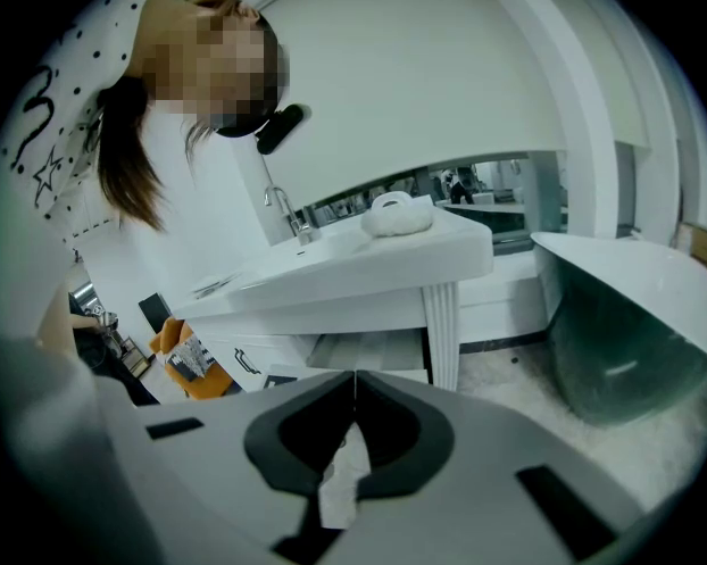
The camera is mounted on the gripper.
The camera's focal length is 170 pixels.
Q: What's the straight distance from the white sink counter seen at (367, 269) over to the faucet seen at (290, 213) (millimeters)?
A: 594 mm.
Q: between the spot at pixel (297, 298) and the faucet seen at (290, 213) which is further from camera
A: The faucet seen at (290, 213).
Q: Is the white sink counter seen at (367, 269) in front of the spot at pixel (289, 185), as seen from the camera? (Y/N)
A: Y.
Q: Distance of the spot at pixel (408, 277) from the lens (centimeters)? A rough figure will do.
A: 18 cm.
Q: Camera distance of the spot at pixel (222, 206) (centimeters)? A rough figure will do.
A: 80 cm.
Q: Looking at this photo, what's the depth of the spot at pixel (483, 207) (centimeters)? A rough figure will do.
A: 114 cm.
